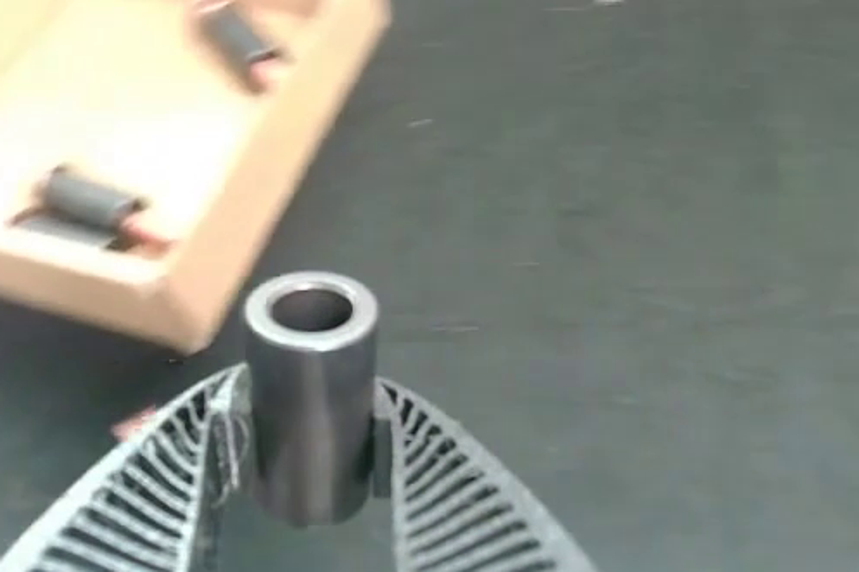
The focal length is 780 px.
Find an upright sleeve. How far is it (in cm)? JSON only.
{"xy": [310, 363], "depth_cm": 10.9}
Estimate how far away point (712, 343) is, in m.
0.213
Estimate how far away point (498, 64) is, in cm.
29.1
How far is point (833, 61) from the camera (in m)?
0.261
